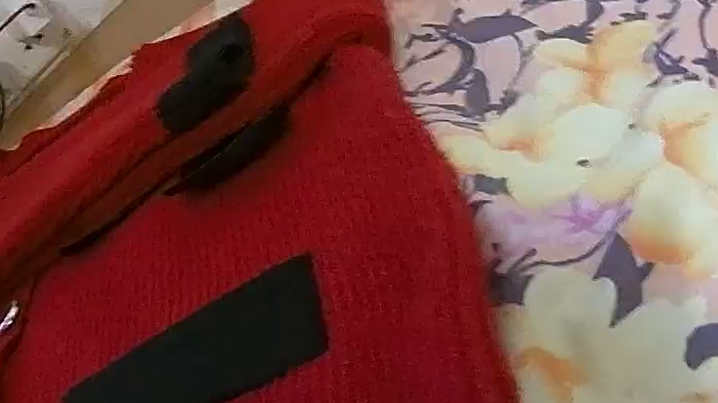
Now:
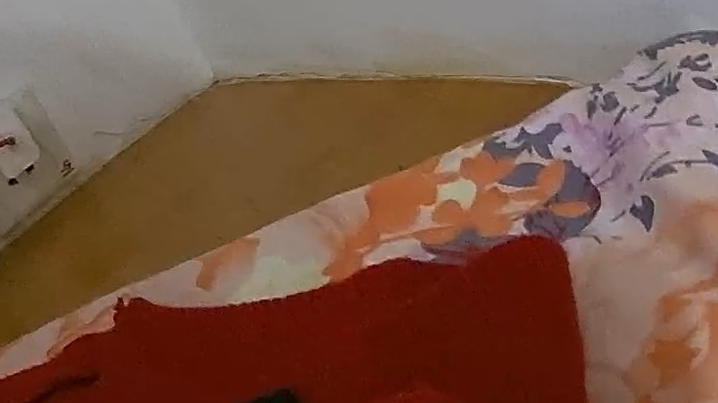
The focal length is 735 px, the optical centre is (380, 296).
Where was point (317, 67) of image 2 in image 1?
out of view
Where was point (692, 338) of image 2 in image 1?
out of view
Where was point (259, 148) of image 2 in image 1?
out of view
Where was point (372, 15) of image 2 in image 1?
out of view
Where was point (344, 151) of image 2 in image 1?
out of view
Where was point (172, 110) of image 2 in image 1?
out of view
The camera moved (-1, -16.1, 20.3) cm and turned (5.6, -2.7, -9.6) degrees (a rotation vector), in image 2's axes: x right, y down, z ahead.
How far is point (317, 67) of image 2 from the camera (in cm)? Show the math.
In image 1: out of view, so can't triangulate
Depth ≈ 52.1 cm
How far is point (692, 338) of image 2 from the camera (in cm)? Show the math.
In image 1: out of view, so can't triangulate
Depth ≈ 19.7 cm
